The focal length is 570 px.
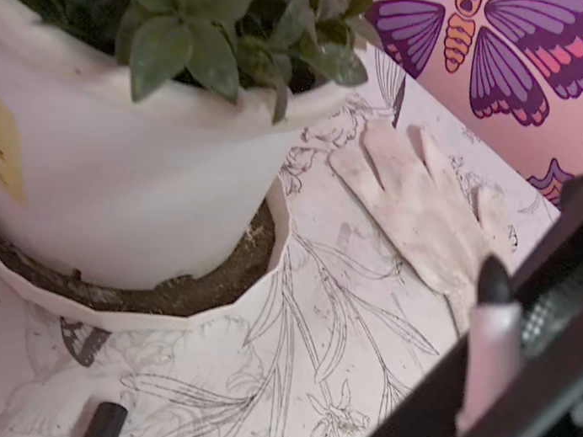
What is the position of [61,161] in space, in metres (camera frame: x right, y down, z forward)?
(-0.083, -0.018, 0.256)

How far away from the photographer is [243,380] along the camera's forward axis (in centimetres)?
31.8

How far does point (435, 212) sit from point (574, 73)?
215 mm

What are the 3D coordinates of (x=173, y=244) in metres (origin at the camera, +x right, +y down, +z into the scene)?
(-0.051, 0.014, 0.296)

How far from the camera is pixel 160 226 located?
0.283 meters

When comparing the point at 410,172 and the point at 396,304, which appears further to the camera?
the point at 410,172

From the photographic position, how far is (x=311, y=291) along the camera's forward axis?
0.369 meters

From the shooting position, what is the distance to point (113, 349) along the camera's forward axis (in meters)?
0.307

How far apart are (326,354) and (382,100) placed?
25.6 cm

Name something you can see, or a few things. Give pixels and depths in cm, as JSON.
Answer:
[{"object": "pen", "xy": [494, 349], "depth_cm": 7.8}]

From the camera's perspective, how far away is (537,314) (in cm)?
8.2

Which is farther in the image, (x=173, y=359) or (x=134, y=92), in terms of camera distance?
(x=173, y=359)

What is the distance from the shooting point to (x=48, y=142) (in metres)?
0.252

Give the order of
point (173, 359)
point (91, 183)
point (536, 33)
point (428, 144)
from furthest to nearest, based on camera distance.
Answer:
point (536, 33), point (428, 144), point (173, 359), point (91, 183)

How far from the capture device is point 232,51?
0.207m

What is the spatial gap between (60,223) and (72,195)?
0.071 ft

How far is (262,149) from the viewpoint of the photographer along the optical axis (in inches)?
10.19

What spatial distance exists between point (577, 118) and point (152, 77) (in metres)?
0.490
